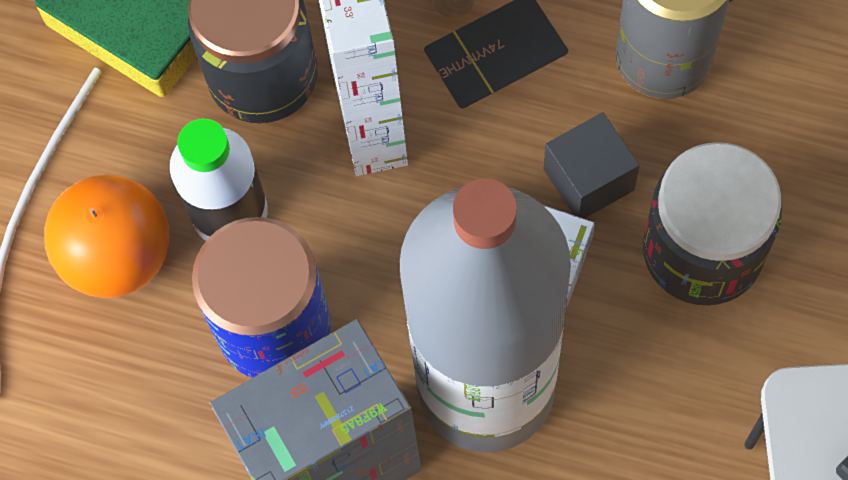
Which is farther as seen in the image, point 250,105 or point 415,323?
point 250,105

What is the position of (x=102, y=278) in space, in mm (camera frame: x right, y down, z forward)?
(-201, 24, 1087)

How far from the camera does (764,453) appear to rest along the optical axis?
1088mm

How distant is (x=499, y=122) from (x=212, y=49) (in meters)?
0.21

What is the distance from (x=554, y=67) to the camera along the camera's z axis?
46.71 inches

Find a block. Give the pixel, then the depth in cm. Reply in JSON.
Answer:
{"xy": [590, 166], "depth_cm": 111.3}

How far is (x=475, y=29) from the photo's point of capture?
119.8 cm

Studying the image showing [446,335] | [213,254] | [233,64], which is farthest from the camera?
[233,64]

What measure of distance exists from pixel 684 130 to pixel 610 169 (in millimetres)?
83

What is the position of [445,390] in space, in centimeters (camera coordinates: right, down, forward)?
(1.2, 8.5, 98.2)

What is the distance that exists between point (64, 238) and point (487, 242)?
36.6cm

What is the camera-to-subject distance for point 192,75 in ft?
3.92

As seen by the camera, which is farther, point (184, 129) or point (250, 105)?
point (250, 105)

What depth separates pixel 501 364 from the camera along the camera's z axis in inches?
35.91

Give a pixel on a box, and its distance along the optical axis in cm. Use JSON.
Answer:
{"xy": [323, 415], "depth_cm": 94.7}

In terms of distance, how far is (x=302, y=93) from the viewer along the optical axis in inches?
45.78

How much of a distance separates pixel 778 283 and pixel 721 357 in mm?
64

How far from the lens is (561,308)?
899 millimetres

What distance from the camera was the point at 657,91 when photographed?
116.1 centimetres
